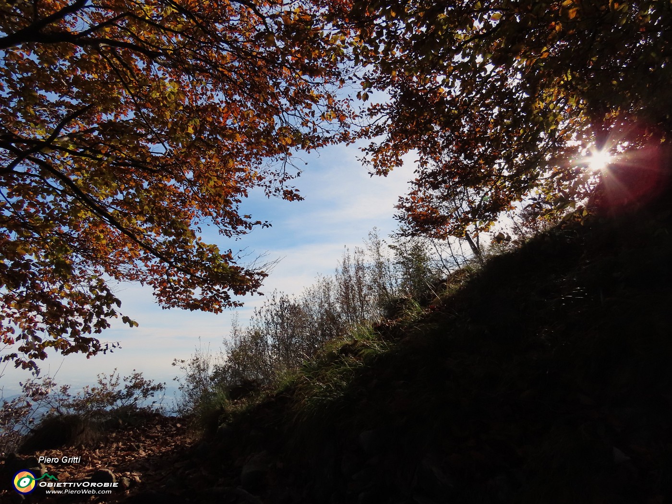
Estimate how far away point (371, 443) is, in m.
3.178
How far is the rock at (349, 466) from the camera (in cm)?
318.6
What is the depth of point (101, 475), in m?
4.258
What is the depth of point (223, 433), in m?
4.846
